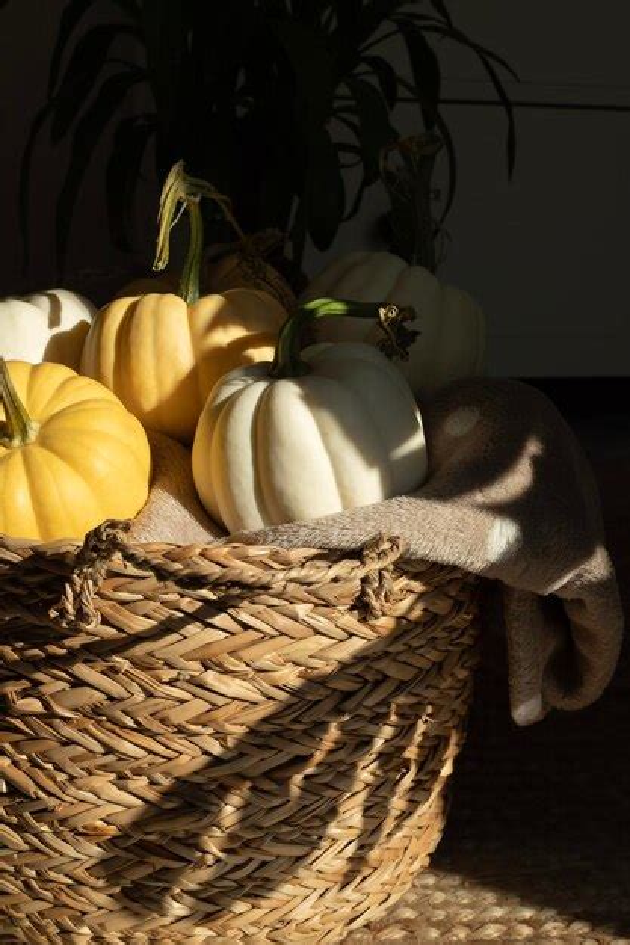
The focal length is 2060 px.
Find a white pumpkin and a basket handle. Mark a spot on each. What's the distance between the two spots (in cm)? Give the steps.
White pumpkin: at (307, 438), depth: about 119.9 cm
Basket handle: at (179, 577), depth: about 109.4 cm
Difference in the image plane: about 10.2 cm
Depth difference = 119.9 - 109.4 = 10.5 cm
Total distance = sqrt(difference in the image plane^2 + depth difference^2) = sqrt(10.2^2 + 10.5^2) = 14.6 cm
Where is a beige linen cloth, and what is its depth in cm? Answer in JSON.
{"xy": [503, 533], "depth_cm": 118.4}
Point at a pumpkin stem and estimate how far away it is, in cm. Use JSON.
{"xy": [346, 308], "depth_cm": 125.3}
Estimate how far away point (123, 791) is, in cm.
115.6
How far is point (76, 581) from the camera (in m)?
1.082
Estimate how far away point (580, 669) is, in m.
1.285
